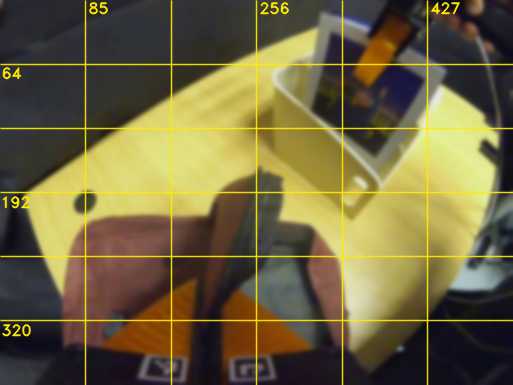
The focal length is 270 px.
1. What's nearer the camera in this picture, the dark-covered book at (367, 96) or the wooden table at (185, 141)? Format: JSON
{"estimate": "dark-covered book"}
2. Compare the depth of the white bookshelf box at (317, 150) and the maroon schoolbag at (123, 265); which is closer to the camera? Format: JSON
{"estimate": "maroon schoolbag"}
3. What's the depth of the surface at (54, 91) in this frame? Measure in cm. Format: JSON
{"estimate_cm": 33.6}
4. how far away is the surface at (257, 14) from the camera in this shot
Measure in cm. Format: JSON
{"estimate_cm": 52.2}
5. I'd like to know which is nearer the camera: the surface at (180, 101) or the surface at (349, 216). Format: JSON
{"estimate": "surface at (349, 216)"}
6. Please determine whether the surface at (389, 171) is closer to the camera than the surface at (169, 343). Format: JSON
{"estimate": false}
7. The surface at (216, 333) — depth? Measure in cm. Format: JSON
{"estimate_cm": 9.2}
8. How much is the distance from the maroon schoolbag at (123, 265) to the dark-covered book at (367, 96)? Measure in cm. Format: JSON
{"estimate_cm": 43.5}
